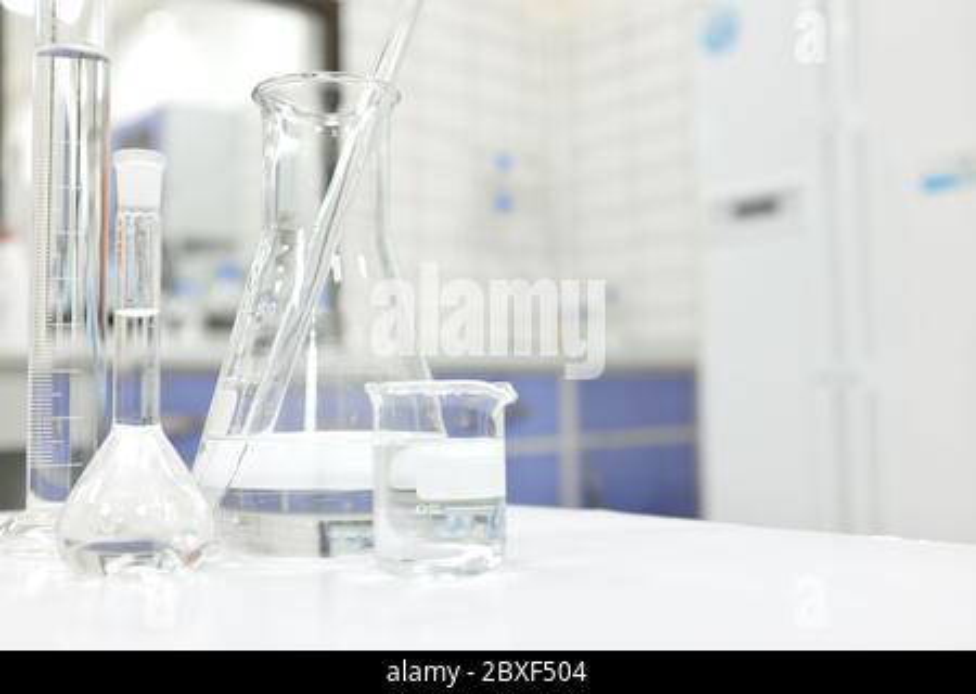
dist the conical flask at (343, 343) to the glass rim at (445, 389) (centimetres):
5
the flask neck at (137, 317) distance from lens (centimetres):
54
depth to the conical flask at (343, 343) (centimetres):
57
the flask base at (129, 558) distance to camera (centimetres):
51
